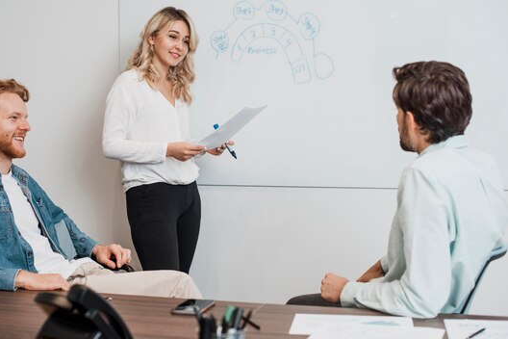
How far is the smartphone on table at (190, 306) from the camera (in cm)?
180.8
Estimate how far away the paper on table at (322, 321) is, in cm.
168.2
